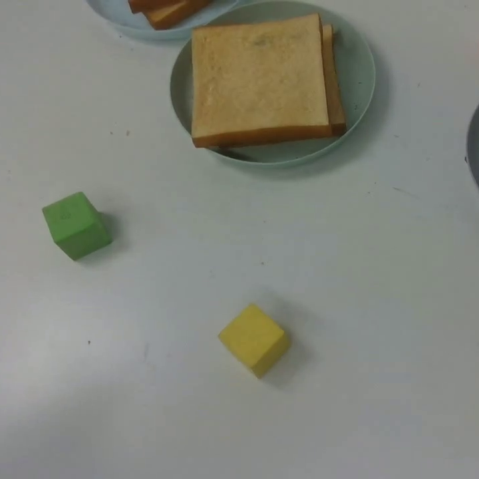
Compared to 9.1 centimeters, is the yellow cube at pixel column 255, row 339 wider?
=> no
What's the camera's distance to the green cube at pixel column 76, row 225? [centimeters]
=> 47.6 centimeters from the camera.
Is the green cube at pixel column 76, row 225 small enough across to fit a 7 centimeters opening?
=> yes
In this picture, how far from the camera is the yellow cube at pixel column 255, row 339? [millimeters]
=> Roughly 428 millimeters.
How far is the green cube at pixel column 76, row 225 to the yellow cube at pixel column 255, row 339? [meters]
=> Roughly 0.175 meters in a straight line.
